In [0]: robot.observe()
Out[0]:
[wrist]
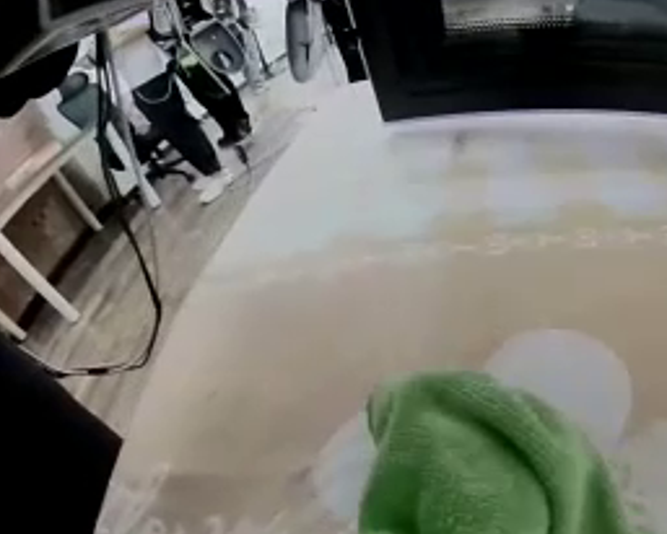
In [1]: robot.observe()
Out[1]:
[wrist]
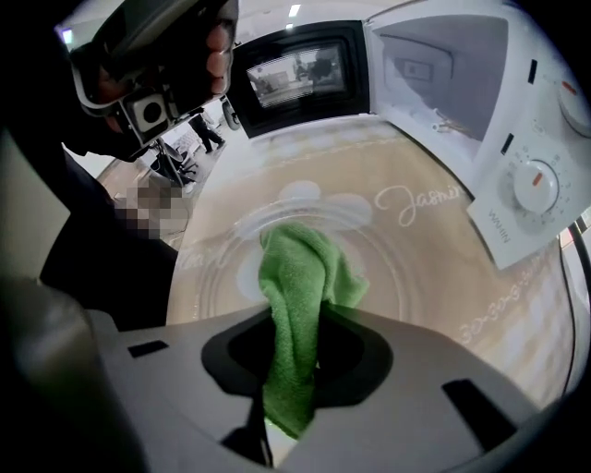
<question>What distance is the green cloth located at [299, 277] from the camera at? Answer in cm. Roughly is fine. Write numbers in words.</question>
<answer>nine centimetres</answer>
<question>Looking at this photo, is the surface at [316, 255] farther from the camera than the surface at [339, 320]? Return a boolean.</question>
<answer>true</answer>
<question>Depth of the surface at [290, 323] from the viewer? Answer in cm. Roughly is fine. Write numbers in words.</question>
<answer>eight centimetres</answer>
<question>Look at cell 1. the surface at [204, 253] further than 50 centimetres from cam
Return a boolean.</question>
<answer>false</answer>
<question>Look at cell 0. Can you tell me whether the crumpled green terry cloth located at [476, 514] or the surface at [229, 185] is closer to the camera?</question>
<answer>the crumpled green terry cloth located at [476, 514]</answer>
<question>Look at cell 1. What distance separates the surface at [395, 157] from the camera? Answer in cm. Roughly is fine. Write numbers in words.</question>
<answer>nineteen centimetres</answer>
